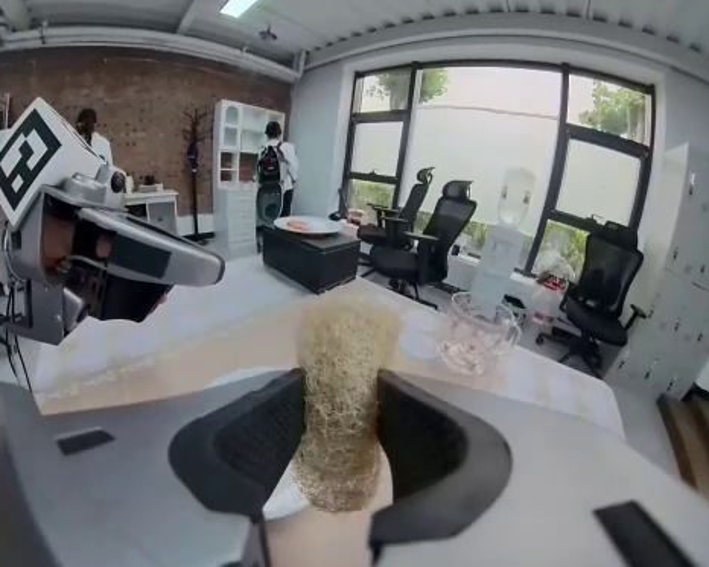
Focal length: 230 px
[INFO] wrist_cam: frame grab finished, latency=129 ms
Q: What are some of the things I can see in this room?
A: There are office chairs, a water dispenser, a clear pitcher, a white shelving unit, a coat rack, lockers and large windows.
Q: How far away from the viewer does point (458, 76) sit?
A: 1.83m
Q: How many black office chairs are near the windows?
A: Three
Q: Identify the one closer to the camera: the scrubber near (343, 397) or point (305, 95).
A: The scrubber near (343, 397)
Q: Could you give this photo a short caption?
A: Robot gripper at work in a bright office
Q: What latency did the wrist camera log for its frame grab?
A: The log gives a latency of 129 ms.
Q: Tell me the distance from the camera to point (198, 271).
A: 0.14m
Q: What distance separates point (344, 376) from the camera?
A: 0.10m
